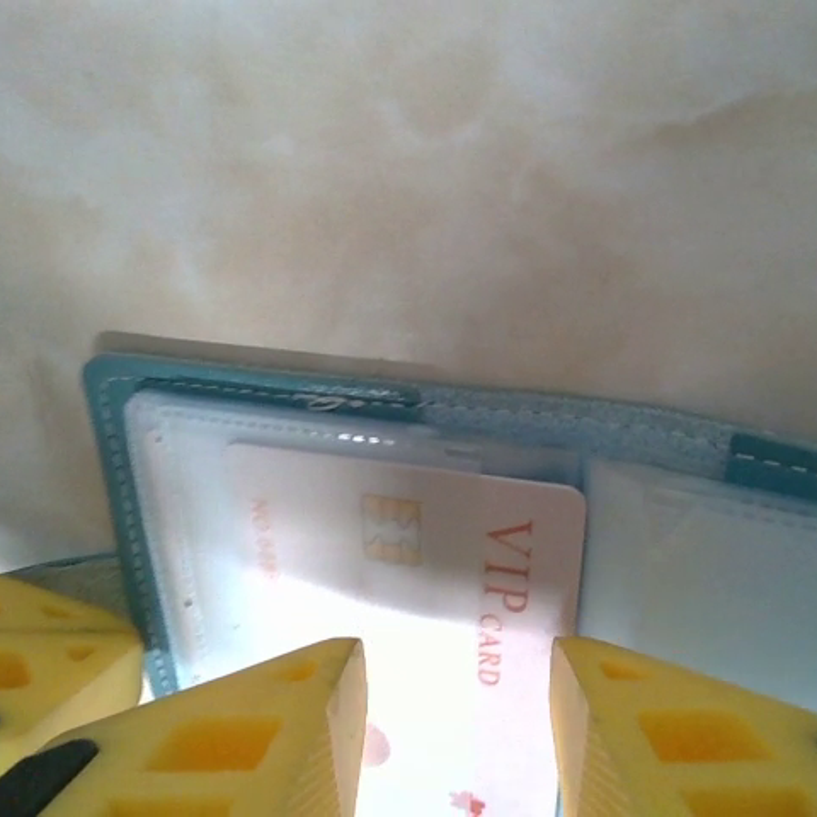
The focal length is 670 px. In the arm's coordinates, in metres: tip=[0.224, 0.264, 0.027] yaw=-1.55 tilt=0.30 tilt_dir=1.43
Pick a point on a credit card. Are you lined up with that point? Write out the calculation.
Credit card: at (421, 511)
Spot straight below the gripper: (477, 623)
Offset right in the picture ~ -0.009 m
Offset up in the picture ~ 0.017 m
Picture right, in the arm's axes = (cos(yaw), sin(yaw)) = (cos(-1.55), sin(-1.55)) = (0.021, -1.000)
Picture up, in the arm's axes = (-sin(yaw), cos(yaw)) = (1.000, 0.021)
Move = offset right * picture right + offset up * picture up = -0.009 * (0.021, -1.000) + 0.017 * (1.000, 0.021) = (0.017, 0.009) m
Goal = tip + move = (0.224, 0.264) + (0.017, 0.009) = (0.241, 0.273) m
Length of the move = sqrt(0.017**2 + 0.009**2) = 0.019 m
Lined up (within 0.02 m)? 0.019 < 0.02, so yes
